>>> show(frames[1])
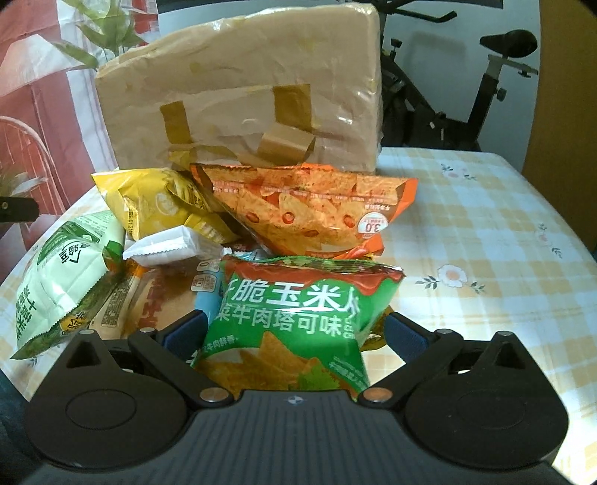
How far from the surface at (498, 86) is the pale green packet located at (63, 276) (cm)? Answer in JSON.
{"estimate_cm": 129.7}

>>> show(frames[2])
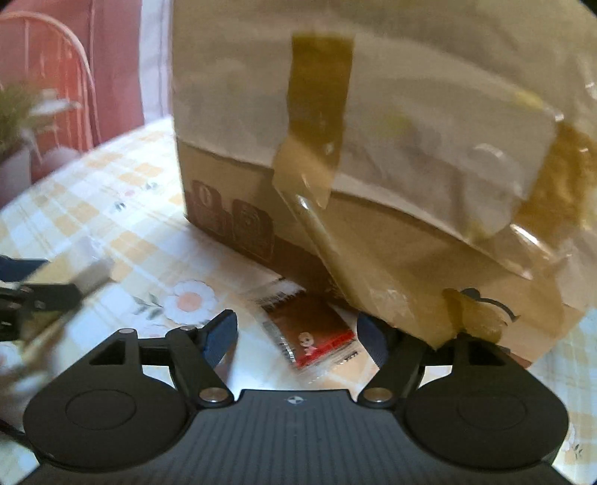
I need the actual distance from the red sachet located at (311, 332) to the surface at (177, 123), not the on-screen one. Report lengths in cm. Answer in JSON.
{"estimate_cm": 16.6}

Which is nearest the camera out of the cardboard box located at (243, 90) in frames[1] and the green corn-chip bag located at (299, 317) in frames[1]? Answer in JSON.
{"estimate": "green corn-chip bag"}

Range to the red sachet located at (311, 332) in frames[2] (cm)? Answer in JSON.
{"estimate_cm": 16.7}

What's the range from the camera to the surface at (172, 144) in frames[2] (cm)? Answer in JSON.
{"estimate_cm": 36.7}

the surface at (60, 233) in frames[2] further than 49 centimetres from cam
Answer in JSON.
{"estimate": false}

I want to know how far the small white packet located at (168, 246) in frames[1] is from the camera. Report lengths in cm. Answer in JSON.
{"estimate_cm": 17.9}

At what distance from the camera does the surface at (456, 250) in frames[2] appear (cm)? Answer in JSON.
{"estimate_cm": 10.8}

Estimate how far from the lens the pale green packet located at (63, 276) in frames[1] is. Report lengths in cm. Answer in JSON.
{"estimate_cm": 15.0}

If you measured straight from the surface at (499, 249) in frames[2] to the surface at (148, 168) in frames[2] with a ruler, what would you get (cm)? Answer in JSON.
{"estimate_cm": 36.2}

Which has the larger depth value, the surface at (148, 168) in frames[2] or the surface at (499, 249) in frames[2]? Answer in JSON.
{"estimate": "surface at (148, 168) in frames[2]"}

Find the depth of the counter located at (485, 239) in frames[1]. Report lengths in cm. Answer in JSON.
{"estimate_cm": 25.6}

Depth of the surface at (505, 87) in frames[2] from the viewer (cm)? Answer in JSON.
{"estimate_cm": 6.2}

